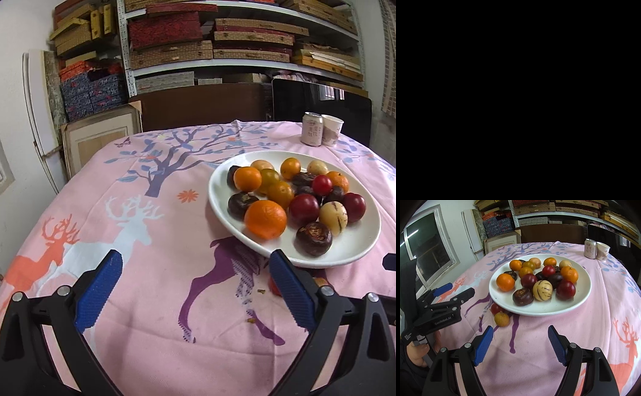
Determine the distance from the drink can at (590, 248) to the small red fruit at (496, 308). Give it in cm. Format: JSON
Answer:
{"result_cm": 44.6}
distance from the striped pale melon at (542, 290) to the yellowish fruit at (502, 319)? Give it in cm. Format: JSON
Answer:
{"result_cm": 9.0}
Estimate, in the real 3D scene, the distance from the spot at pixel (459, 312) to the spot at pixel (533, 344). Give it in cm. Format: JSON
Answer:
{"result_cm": 12.1}
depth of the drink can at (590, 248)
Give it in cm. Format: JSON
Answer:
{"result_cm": 27.0}
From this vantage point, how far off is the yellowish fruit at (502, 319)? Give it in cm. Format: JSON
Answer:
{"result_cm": 16.2}
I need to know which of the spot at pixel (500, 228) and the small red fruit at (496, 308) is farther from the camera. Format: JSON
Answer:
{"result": "spot at pixel (500, 228)"}
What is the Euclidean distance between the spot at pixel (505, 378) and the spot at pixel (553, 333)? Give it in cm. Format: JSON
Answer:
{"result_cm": 9.9}
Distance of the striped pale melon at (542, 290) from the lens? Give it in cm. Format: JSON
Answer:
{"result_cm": 16.4}
